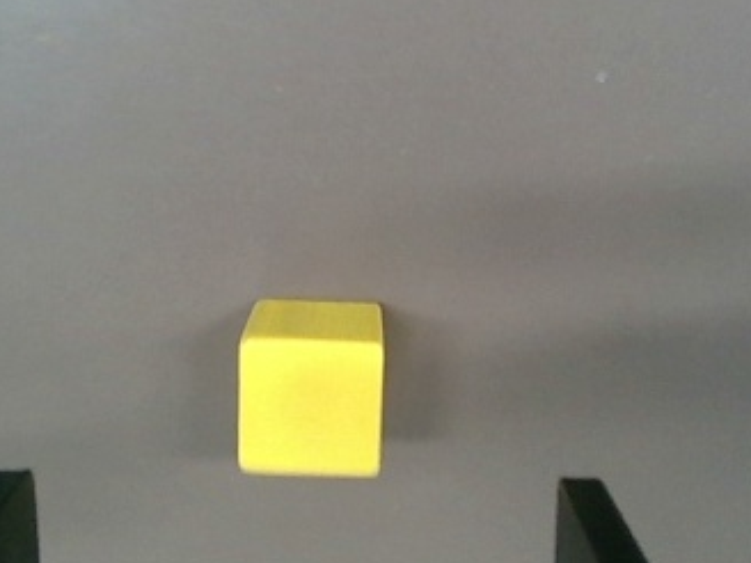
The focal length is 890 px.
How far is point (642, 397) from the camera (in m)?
0.35
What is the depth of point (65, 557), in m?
0.36
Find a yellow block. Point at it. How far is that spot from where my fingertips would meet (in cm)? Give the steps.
Where the fingertips would meet: pixel (304, 500), depth ≈ 16.4 cm
Yellow block: pixel (307, 351), depth ≈ 29.6 cm
Ahead = object depth − fingertip depth = 29.6 − 16.4 = 13.2 cm
Right of the fingertips ≈ -0.8 cm
Down from the fingertips ≈ -0.2 cm
Distance = √(ahead² + right² + down²) = √(13.2² + (-0.8)² + (-0.2)²) = 13.2 cm
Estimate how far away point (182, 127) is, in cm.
33.5
